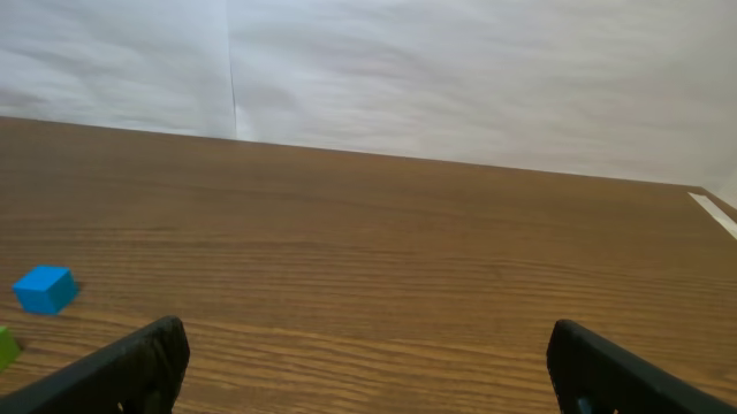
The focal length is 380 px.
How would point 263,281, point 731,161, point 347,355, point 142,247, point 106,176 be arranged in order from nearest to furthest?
point 347,355, point 263,281, point 142,247, point 106,176, point 731,161

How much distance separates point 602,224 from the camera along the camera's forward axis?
1.662 feet

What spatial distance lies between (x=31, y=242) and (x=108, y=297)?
5.20 inches

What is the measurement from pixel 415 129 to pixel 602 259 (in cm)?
32.7

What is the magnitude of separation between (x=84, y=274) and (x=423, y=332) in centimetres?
31.0

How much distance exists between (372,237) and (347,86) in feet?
0.891

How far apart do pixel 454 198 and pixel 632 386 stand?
1.552 ft

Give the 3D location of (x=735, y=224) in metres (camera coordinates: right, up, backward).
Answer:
(0.533, -0.020, -0.542)

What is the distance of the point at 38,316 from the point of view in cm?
29.7

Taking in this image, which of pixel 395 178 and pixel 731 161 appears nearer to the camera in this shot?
pixel 395 178

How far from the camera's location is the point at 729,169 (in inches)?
25.25

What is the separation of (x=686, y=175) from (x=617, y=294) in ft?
1.383

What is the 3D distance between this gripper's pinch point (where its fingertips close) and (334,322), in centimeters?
23.2

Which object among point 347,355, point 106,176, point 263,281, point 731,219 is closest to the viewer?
point 347,355

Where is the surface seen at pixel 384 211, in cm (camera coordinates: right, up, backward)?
(2.2, 0.0, -48.5)

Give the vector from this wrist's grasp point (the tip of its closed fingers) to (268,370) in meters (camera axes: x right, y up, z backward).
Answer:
(-0.072, -0.087, -0.176)

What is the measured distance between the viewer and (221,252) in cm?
38.8

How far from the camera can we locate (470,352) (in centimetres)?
30.6

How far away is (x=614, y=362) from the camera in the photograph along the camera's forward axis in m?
0.073

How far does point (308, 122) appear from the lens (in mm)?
619

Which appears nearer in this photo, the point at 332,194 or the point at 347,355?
the point at 347,355

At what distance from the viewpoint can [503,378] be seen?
287 mm

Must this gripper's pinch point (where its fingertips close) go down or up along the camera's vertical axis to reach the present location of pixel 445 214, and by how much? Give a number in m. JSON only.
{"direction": "up", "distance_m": 0.026}

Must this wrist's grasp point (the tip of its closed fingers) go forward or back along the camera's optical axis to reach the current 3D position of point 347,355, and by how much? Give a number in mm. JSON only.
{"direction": "forward", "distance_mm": 194}

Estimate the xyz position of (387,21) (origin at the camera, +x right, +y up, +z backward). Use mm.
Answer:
(29, 270, -533)

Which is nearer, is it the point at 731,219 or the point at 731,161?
the point at 731,219

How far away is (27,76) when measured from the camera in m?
0.600
